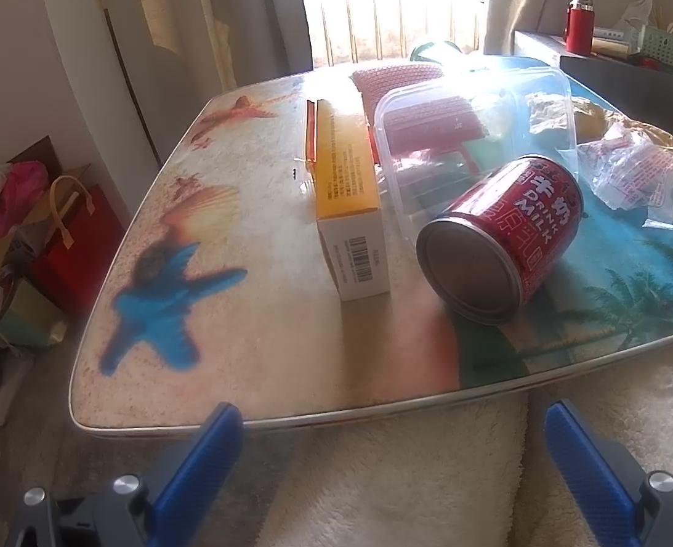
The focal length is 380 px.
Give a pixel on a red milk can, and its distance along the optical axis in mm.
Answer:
(501, 239), 154 mm

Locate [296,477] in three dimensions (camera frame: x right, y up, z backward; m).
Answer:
(-0.024, -0.102, -0.173)

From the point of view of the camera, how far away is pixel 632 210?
0.237 meters

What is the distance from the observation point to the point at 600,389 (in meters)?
0.172

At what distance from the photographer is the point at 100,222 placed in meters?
1.040

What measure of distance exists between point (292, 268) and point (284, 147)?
0.184 meters

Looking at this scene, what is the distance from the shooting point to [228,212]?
31.6 cm

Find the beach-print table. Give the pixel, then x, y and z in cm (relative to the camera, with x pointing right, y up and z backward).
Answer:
[221, 292], at (-7.9, -1.2, -25.1)

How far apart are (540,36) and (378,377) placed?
130.7cm

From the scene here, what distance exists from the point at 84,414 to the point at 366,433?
19.2cm

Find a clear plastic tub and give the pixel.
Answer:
[473, 125]

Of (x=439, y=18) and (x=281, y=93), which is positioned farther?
(x=439, y=18)

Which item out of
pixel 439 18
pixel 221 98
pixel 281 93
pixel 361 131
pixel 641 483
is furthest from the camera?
pixel 439 18

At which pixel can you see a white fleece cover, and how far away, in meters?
[387,520], 0.147 meters

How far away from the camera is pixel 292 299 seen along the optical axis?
235 millimetres

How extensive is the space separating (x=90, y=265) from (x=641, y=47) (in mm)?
1864

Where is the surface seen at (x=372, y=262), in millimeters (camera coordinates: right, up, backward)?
(19, 6, -198)

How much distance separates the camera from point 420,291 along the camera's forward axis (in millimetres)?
221

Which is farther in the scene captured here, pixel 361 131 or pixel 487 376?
pixel 361 131

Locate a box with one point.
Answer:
(30, 230)

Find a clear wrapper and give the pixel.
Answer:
(633, 169)

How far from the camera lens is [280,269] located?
10.03 inches

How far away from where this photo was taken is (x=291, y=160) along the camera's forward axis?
358mm
